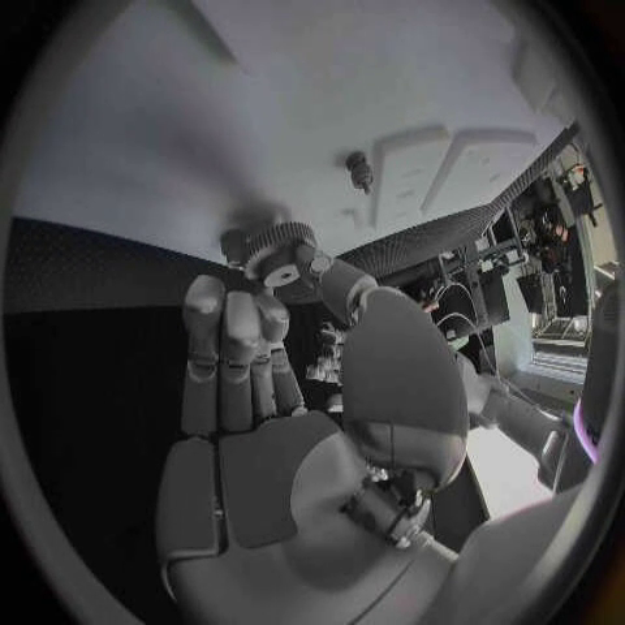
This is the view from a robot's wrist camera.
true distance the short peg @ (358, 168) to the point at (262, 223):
80 mm.
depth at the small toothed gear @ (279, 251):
119 mm.
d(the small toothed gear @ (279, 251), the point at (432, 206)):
189 mm.
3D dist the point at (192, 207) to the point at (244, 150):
46 mm.
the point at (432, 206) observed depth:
165 mm.
